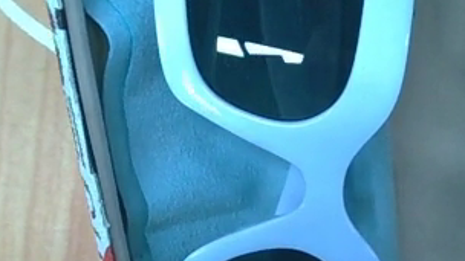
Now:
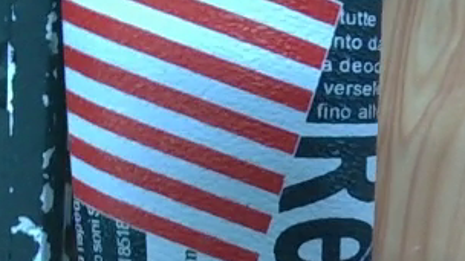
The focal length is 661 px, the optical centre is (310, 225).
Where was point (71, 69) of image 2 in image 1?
out of view
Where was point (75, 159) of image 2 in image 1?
out of view
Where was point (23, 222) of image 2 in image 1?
out of view
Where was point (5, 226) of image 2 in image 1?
out of view
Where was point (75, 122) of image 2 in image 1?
out of view
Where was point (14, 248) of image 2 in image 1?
out of view
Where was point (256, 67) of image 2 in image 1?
out of view
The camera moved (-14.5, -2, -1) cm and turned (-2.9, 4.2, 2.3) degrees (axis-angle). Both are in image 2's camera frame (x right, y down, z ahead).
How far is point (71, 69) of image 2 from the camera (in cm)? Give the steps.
In image 1: out of view, so can't triangulate
Depth by eye ≈ 11.1 cm
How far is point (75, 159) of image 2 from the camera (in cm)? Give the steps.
In image 1: out of view, so can't triangulate
Depth by eye ≈ 11.6 cm
